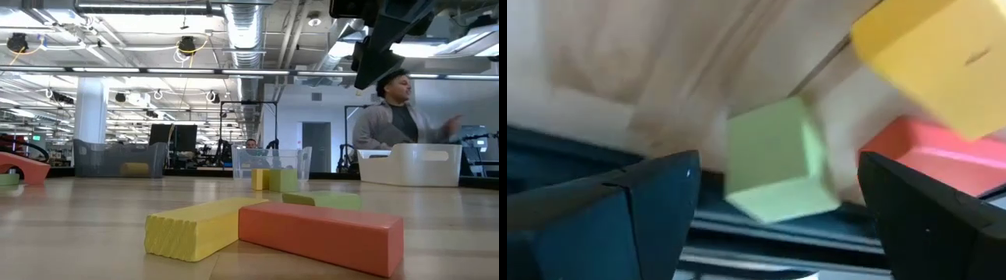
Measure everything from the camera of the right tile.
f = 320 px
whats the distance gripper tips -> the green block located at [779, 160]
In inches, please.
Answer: 0.2in.
